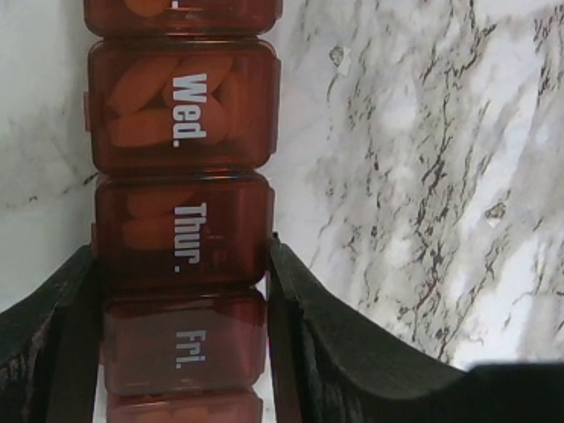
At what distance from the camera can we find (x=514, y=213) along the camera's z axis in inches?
7.30

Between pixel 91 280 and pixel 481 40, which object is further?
pixel 481 40

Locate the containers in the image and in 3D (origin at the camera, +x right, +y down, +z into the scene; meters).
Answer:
(181, 101), at (-0.020, -0.022, 0.119)

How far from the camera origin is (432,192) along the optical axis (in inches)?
6.86

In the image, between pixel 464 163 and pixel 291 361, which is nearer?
pixel 291 361

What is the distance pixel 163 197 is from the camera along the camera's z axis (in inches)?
4.96

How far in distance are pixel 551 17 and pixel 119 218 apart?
0.125 metres

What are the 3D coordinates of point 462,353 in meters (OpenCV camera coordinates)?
(0.057, 0.045, 0.201)

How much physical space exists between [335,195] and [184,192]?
5.2 cm

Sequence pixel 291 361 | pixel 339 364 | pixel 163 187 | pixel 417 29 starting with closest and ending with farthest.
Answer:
pixel 339 364 < pixel 291 361 < pixel 163 187 < pixel 417 29

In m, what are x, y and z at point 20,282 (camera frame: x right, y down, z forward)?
(-0.067, 0.018, 0.148)

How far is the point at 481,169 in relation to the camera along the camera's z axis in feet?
0.578

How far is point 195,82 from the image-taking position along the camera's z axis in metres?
0.119

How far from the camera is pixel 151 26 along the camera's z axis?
112mm

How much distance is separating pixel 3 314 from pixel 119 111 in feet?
0.146

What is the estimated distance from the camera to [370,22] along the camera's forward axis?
0.492 ft

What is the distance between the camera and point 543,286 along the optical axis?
0.200 meters

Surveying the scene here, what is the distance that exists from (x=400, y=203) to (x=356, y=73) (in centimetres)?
4.0
